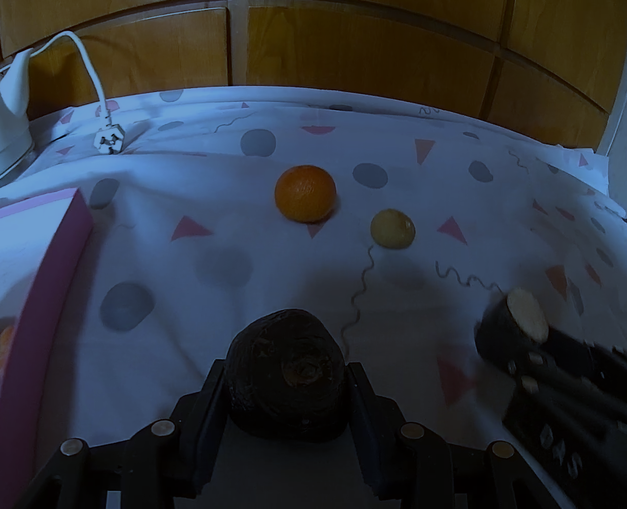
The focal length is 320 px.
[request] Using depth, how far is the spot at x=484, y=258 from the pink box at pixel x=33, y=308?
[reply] It comes to 0.274 meters.
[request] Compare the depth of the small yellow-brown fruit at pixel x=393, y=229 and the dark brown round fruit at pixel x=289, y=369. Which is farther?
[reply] That would be the small yellow-brown fruit.
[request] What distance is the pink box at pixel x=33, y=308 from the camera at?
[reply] It's roughly 0.097 meters from the lens.
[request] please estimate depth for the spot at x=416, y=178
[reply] 0.273 meters.
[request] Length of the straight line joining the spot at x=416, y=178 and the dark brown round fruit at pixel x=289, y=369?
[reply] It's about 0.231 meters.
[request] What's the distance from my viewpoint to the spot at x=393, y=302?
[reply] It's 0.166 meters away.
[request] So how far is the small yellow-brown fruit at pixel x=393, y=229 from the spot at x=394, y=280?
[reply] Somewhere around 0.033 meters.
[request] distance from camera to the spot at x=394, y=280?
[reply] Roughly 0.180 meters.
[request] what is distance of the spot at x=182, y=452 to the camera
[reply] 0.062 meters, roughly.
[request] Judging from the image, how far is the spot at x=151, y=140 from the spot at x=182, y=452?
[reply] I get 0.314 meters.
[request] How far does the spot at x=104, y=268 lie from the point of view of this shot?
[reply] About 0.151 meters from the camera.
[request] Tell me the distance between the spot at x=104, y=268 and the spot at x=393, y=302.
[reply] They're about 0.164 meters apart.
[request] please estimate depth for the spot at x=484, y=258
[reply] The spot at x=484, y=258 sits about 0.208 meters away.
